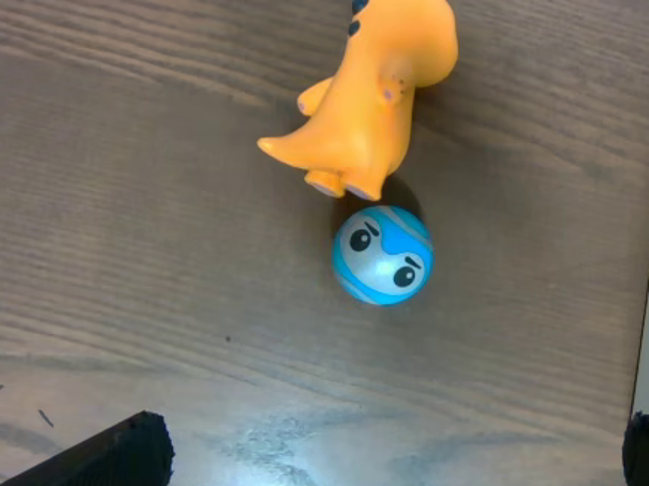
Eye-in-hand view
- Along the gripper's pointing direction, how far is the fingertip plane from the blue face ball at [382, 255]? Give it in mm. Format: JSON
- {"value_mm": 165}
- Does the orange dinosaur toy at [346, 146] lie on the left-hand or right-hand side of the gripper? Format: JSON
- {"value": "left"}
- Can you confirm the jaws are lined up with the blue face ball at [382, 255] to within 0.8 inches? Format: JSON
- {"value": false}
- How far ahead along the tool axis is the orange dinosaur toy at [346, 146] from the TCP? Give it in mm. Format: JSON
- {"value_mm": 199}
